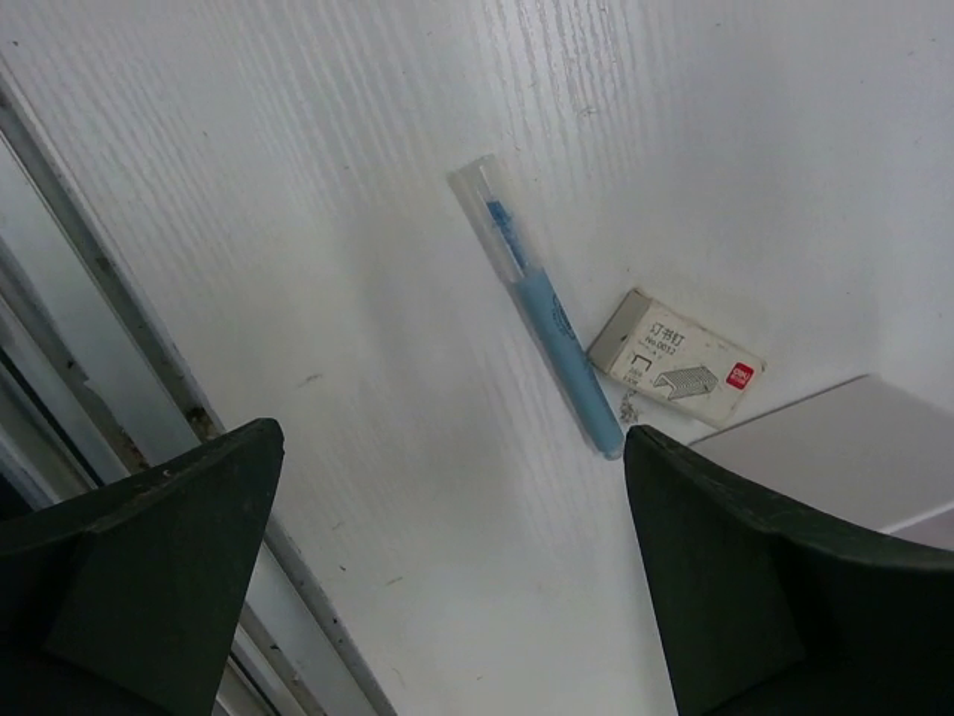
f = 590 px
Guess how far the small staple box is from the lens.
The depth is 19.5 cm.
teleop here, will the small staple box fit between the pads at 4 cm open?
yes
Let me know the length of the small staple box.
Probably 5.6 cm.
